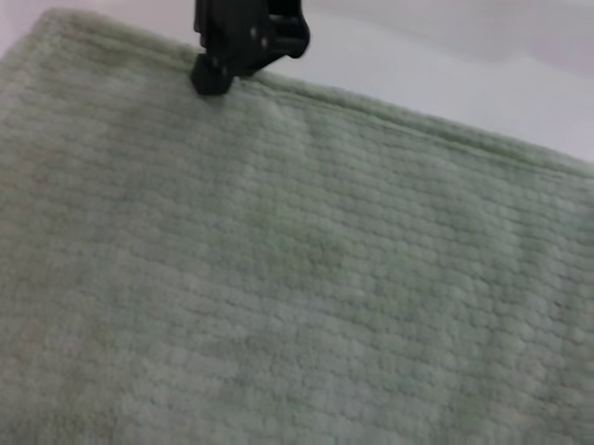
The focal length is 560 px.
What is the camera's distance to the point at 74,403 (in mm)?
236

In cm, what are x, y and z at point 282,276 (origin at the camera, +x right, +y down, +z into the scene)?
(-0.4, 2.6, 28.3)

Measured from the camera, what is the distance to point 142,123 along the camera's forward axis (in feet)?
1.035

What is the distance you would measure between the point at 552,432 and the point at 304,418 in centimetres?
12.0

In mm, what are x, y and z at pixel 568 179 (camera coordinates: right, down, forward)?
(168, -28, 347)

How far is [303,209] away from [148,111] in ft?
0.343

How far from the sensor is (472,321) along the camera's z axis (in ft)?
0.947

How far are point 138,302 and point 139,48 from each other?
6.43 inches

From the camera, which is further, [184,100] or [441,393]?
[184,100]

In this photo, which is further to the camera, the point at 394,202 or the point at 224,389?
the point at 394,202

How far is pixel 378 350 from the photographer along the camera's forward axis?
27.2cm

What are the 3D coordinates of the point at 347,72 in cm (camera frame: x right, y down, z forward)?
(3.7, -10.1, 37.4)

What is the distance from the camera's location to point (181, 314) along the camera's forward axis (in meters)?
0.264

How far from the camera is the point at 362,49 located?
38.9 cm

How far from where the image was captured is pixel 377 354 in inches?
10.68

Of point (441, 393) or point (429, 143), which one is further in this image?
point (429, 143)

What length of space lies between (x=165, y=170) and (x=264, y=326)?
101 mm

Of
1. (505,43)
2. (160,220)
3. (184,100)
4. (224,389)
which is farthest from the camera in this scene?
(505,43)

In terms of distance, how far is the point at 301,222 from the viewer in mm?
301

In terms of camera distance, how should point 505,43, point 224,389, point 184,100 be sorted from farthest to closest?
point 505,43 > point 184,100 > point 224,389

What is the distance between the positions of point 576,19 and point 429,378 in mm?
336

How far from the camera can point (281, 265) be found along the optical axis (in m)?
0.286

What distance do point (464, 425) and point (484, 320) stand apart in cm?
5.5
